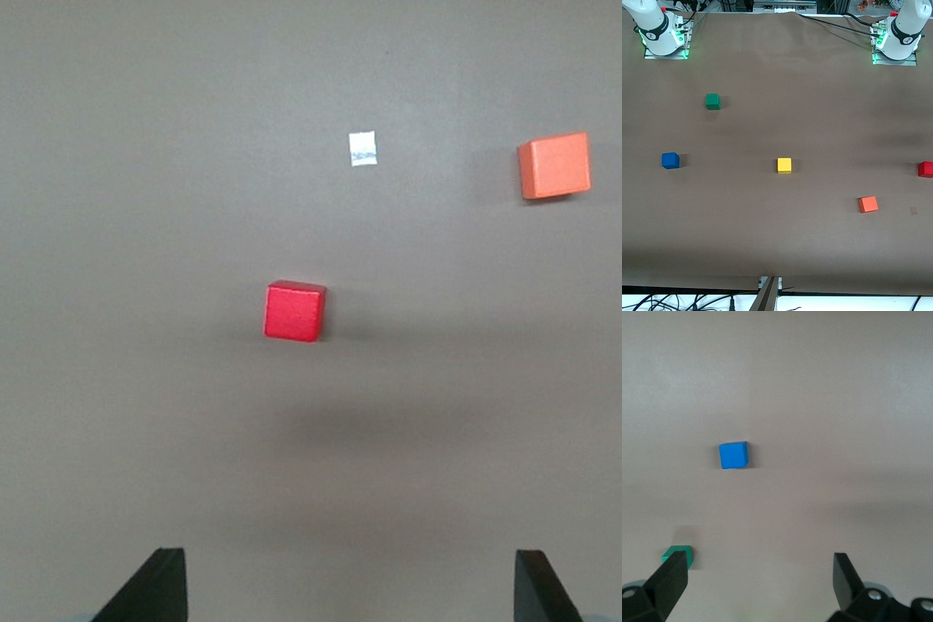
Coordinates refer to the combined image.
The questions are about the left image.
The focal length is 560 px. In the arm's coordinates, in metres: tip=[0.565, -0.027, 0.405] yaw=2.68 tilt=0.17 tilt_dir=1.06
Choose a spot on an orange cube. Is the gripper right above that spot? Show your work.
Orange cube: pixel (556, 167)
Going straight down, the gripper lands at: (380, 308)
Offset right in the picture ≈ 0.159 m
Offset up in the picture ≈ 0.131 m
Picture right, in the arm's axes = (cos(yaw), sin(yaw)) = (cos(2.68), sin(2.68)) = (-0.895, 0.445)
Picture up, in the arm's axes = (-sin(yaw), cos(yaw)) = (-0.445, -0.895)
Move = offset right × picture right + offset up × picture up = 0.159 × (-0.895, 0.445) + 0.131 × (-0.445, -0.895) = (-0.201, -0.046) m
New position = tip + move = (0.565, -0.027) + (-0.201, -0.046) = (0.364, -0.073) m
Distance to move = √((-0.201)² + (-0.046)²) = 0.206 m
Lined up (within 0.02 m)? 0.206 ≥ 0.02, so no
